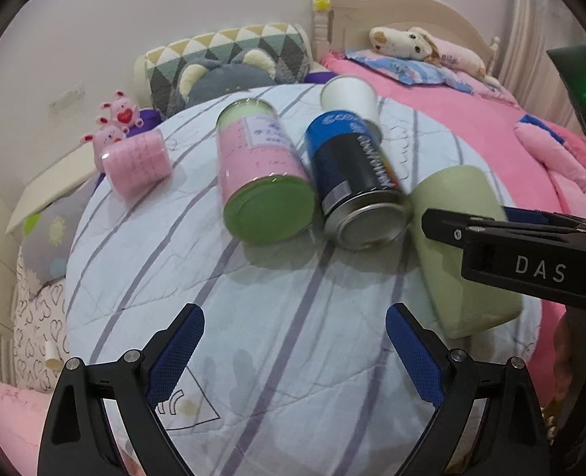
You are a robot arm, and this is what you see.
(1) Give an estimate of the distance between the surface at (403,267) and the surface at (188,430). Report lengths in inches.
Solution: ~7.4 inches
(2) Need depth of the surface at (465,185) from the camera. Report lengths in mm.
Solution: ~121 millimetres
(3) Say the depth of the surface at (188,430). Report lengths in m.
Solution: ~0.100 metres
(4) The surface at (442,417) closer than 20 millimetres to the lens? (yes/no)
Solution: no
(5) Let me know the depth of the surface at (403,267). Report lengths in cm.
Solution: ~16.7 centimetres
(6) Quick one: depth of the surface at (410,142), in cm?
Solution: ~26.2 centimetres
